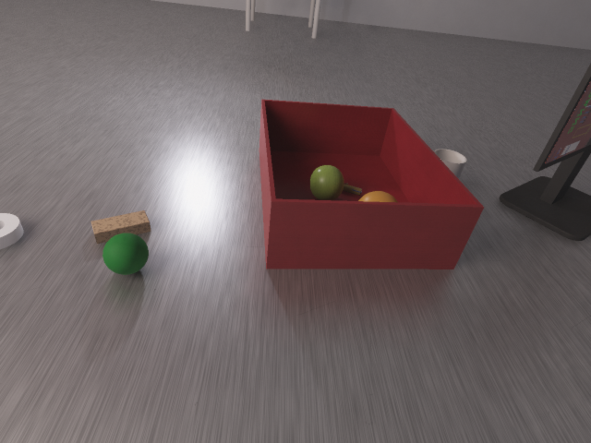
Prompt: Depth check: which is nearer the camera, the spot at (35, 209) or the spot at (353, 197)?
a. the spot at (35, 209)
b. the spot at (353, 197)
Response: a.

Prompt: How far apart, point to point, are the ball at pixel (126, 254) and the box at pixel (120, 225)?
a. 10 cm
b. 64 cm
c. 19 cm
d. 35 cm
Response: a.

Prompt: How far does the camera sit from the ball at pixel (126, 254)?
a. 100 cm
b. 47 cm
Response: b.

